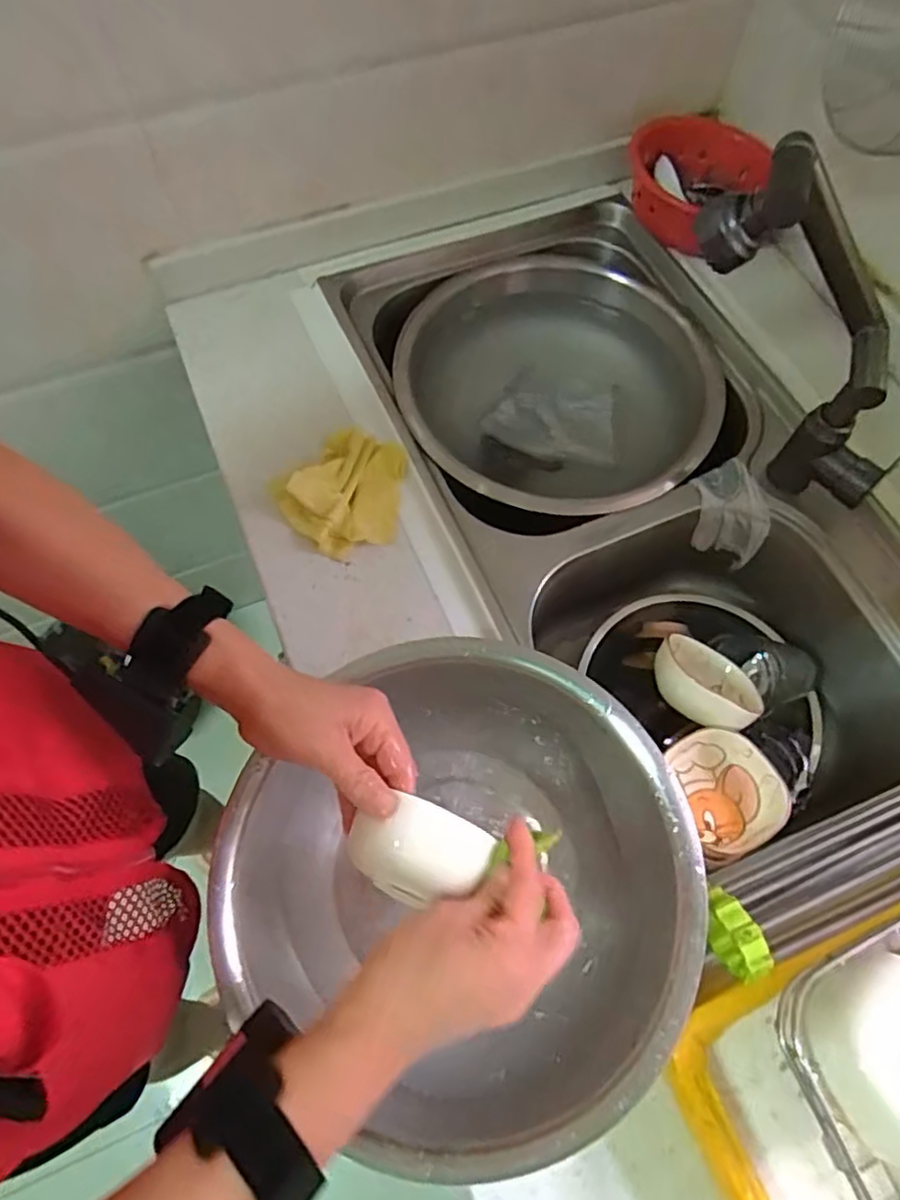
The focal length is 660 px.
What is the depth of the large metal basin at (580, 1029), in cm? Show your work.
Edge pixels: (455, 639), (455, 1183)
Real size: about 36.7 cm
Apparent size = 1183 - 639 = 544 px
Distance = focal length * real size / apparent size = 660 * 36.7 / 544 = 44.5 cm
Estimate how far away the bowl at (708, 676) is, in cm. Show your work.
Edge pixels: (657, 650), (759, 718)
Real size: about 11.1 cm
Apparent size = sqrt((759 - 657)^2 + (718 - 650)^2) = 123 px
Distance = focal length * real size / apparent size = 660 * 11.1 / 123 = 59.6 cm
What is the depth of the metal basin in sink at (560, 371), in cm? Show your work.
Edge pixels: (392, 385), (726, 385)
Real size: about 37.7 cm
Apparent size = 726 - 392 = 334 px
Distance = focal length * real size / apparent size = 660 * 37.7 / 334 = 74.5 cm
